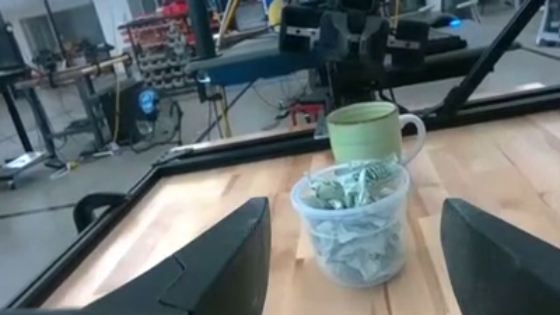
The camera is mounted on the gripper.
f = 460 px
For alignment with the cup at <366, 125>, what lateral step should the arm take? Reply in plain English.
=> The side offset from the fingertips to the cup at <366, 125> works out to 4.1 cm right.
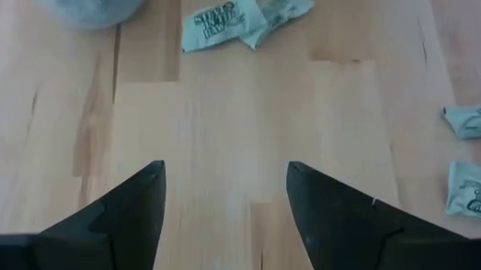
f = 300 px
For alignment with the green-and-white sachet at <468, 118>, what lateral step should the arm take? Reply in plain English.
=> The side offset from the fingertips to the green-and-white sachet at <468, 118> works out to 15.2 cm right.
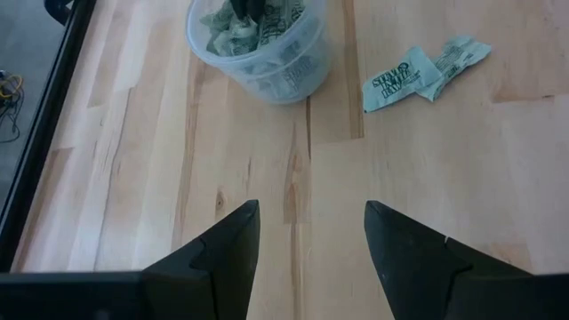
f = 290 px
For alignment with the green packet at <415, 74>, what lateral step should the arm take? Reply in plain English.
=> The side offset from the fingertips to the green packet at <415, 74> works out to 8.5 cm right.
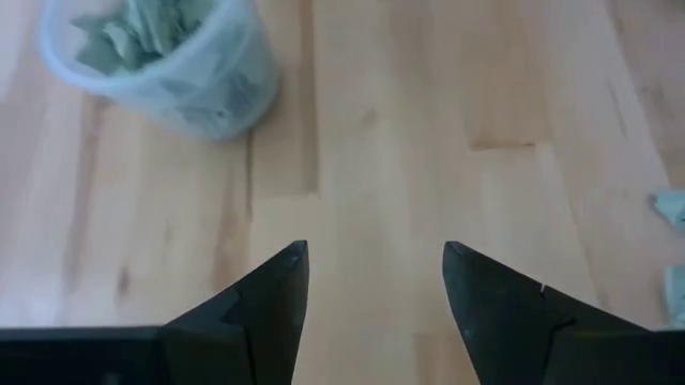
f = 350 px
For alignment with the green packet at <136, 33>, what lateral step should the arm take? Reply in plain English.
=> The side offset from the fingertips to the green packet at <136, 33> works out to 11.2 cm left.
